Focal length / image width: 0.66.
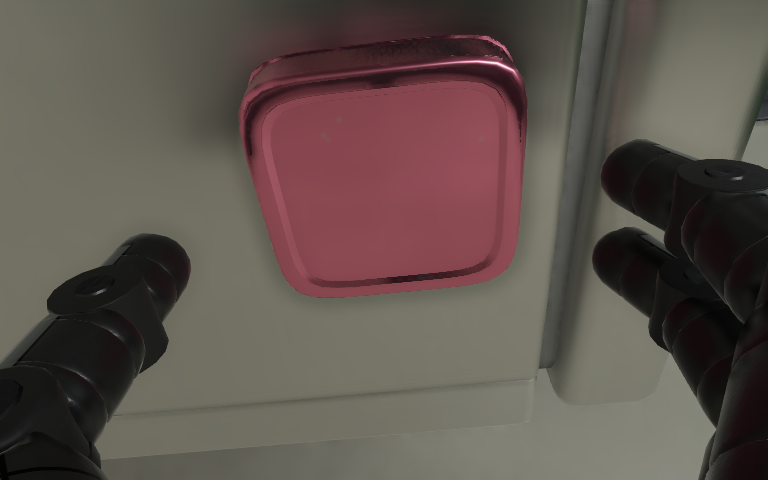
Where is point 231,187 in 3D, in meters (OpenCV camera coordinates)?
(-0.049, -0.017, 0.164)

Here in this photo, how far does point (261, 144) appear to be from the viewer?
13.5cm

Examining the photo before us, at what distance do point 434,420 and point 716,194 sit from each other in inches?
7.35

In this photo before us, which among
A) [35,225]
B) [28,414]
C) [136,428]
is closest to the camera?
[28,414]

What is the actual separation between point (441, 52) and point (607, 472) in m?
0.500

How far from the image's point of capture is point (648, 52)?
0.481ft

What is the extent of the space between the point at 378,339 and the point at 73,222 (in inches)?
4.67

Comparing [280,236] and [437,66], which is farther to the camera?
[280,236]

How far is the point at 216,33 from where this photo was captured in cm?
13.5

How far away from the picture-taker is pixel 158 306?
11.4 centimetres

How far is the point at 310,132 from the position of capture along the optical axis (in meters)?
0.134

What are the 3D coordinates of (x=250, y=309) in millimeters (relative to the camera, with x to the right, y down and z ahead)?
(-52, 27, 197)

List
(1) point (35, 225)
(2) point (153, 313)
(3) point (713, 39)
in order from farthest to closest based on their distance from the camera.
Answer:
(1) point (35, 225) → (3) point (713, 39) → (2) point (153, 313)

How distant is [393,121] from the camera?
0.133 m

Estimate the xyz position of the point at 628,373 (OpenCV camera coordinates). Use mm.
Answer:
(113, 62, 235)

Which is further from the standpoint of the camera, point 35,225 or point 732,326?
point 35,225

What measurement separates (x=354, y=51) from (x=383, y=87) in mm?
16

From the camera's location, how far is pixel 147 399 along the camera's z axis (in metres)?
0.230

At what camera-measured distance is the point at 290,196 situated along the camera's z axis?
0.480 feet

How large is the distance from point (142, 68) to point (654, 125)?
0.153m

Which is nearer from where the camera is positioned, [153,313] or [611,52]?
[153,313]

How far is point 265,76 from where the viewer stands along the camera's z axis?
0.130 m

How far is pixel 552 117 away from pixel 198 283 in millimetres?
135
